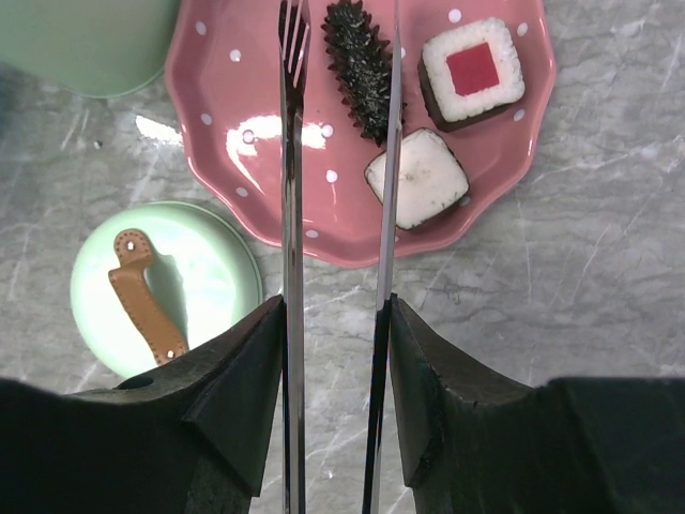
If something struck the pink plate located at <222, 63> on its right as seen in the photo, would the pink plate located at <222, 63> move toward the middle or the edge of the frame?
the edge
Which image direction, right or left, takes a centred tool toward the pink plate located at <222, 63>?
left
